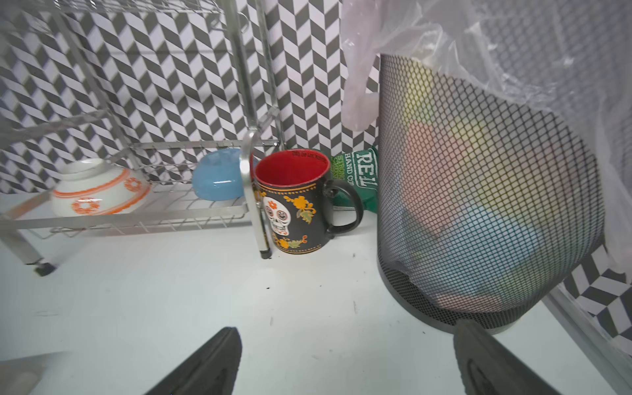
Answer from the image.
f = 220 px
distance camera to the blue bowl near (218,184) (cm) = 32.2
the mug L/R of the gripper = left
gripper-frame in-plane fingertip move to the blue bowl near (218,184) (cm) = left 15.6, then down 3.4
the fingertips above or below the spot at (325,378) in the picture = above
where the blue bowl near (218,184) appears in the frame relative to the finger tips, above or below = above
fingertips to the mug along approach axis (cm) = 17.8
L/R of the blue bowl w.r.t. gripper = left
